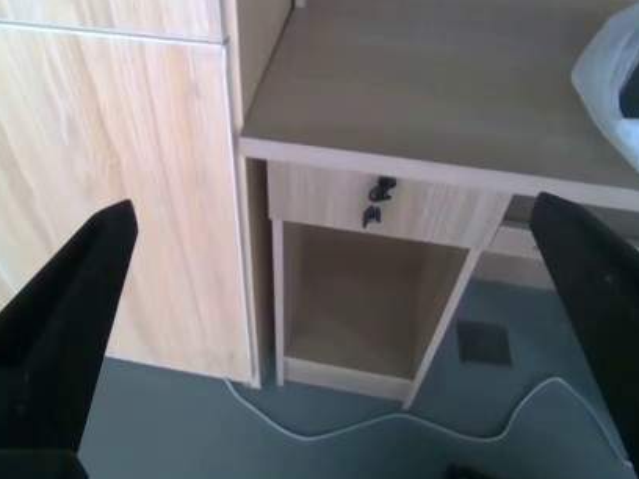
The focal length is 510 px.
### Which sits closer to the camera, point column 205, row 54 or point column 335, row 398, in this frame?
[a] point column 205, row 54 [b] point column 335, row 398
[a] point column 205, row 54

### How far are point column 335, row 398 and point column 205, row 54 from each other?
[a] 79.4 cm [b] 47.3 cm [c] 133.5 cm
[a] 79.4 cm

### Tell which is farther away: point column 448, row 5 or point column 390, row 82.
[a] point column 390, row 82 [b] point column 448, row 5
[b] point column 448, row 5

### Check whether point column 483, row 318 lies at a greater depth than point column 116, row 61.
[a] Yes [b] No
[a] Yes

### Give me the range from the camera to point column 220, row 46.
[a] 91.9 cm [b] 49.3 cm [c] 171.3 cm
[b] 49.3 cm

